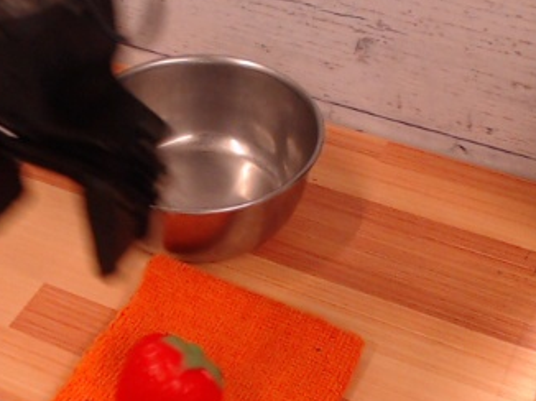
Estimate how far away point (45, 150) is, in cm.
33.5
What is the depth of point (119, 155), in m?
0.316
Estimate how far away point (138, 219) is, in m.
0.357
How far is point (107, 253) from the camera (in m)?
0.342
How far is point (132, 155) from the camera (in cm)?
31.8
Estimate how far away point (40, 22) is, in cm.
29.6
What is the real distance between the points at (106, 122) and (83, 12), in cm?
3.6
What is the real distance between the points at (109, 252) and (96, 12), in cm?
8.0
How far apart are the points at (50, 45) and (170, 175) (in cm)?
5.6
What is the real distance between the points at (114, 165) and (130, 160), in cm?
0.5
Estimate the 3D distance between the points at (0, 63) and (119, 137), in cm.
4.2
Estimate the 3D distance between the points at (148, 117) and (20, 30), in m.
0.047
